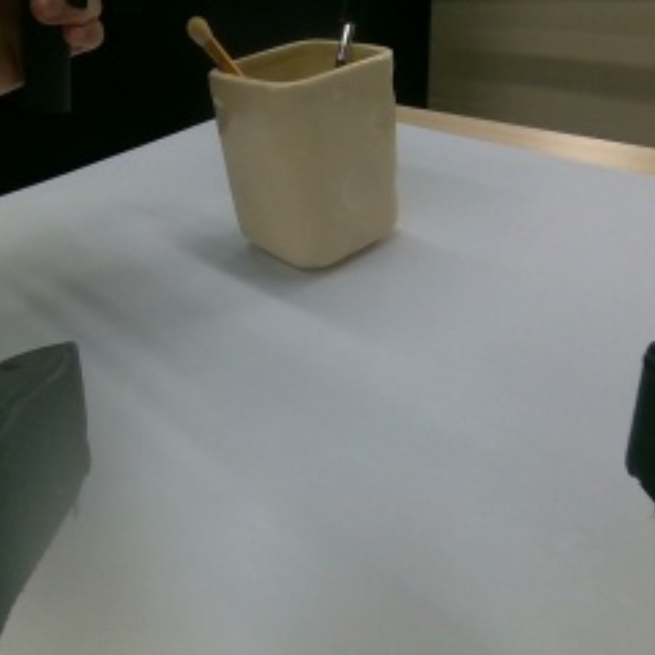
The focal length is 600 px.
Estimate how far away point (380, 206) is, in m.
0.350
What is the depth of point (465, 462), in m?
0.223
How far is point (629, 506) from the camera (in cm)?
19.9
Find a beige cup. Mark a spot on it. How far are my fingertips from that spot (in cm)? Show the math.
Where the fingertips would meet: pixel (351, 360), depth: about 11.2 cm
Beige cup: pixel (307, 110), depth: about 29.3 cm
Ahead = object depth - fingertip depth = 29.3 - 11.2 = 18.1 cm
Right of the fingertips: about -0.8 cm
Down from the fingertips: about -11.3 cm
Total distance = sqrt(ahead^2 + right^2 + down^2) = sqrt(18.1^2 + (-0.8)^2 + (-11.3)^2) = 21.4 cm
